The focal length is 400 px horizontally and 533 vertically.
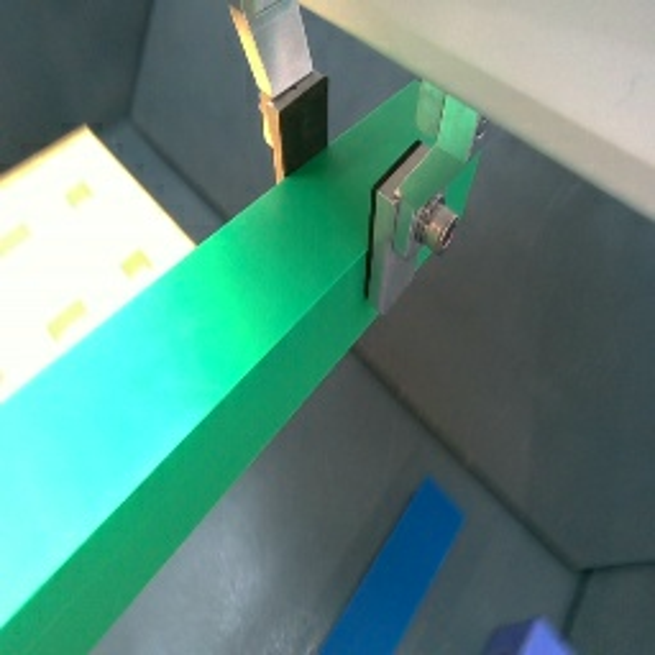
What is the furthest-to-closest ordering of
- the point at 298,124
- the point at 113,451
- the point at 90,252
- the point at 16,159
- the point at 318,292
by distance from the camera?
the point at 16,159 > the point at 90,252 > the point at 298,124 > the point at 318,292 > the point at 113,451

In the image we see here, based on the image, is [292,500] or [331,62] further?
[331,62]

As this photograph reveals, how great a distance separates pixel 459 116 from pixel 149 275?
0.320 m

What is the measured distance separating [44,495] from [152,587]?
253 mm

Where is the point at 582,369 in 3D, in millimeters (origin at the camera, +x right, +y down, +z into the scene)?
(206, 25, 311)

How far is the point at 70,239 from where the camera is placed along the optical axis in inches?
14.91

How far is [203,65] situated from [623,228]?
0.442 m

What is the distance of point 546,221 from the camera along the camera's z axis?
316mm

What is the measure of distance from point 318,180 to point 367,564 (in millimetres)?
254

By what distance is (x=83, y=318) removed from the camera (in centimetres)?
34.5

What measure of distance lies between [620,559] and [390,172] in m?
0.329

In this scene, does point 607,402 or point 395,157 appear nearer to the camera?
point 395,157

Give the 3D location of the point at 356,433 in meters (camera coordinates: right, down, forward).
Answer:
(0.034, 0.074, 0.369)

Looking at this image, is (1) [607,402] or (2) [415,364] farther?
(2) [415,364]

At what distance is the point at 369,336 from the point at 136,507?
31.4cm

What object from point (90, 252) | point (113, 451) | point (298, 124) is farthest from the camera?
point (90, 252)

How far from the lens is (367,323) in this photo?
0.160 meters

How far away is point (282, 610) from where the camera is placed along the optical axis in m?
0.302

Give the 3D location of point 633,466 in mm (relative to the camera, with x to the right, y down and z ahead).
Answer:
(238, 80, 301)

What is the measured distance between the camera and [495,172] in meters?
0.331

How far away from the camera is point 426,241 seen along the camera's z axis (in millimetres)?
120

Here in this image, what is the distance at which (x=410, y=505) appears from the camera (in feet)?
1.007

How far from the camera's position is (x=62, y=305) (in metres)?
0.348
